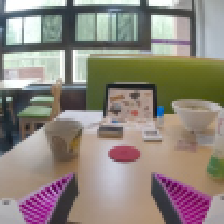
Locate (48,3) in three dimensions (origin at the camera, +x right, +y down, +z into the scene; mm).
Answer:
(-1146, -1913, 2810)

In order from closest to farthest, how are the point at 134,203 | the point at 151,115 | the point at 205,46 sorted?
the point at 134,203, the point at 151,115, the point at 205,46

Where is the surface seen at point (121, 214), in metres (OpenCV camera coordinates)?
(0.016, 0.175, 0.289)

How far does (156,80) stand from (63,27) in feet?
7.65

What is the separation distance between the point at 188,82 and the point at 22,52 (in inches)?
114.75

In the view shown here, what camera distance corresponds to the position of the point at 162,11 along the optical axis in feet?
9.60

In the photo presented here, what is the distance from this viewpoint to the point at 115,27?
3028mm

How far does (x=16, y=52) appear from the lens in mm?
3023

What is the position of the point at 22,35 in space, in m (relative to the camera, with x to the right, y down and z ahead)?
(-1.637, -1.366, 2.949)

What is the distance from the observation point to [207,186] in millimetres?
341

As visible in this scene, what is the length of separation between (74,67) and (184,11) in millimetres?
2261

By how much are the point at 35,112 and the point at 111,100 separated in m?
1.46

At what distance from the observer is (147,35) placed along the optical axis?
3054 mm

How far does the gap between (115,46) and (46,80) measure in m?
1.39

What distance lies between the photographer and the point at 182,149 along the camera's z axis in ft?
1.73

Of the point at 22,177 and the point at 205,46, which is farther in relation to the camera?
the point at 205,46

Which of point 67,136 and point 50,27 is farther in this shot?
point 50,27

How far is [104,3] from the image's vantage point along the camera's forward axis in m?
2.90

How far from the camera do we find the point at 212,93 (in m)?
1.35

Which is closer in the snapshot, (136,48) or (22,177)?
(22,177)

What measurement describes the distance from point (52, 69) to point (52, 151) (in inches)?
119.18

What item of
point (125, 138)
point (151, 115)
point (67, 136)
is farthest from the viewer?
point (151, 115)

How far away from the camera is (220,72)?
4.295 ft
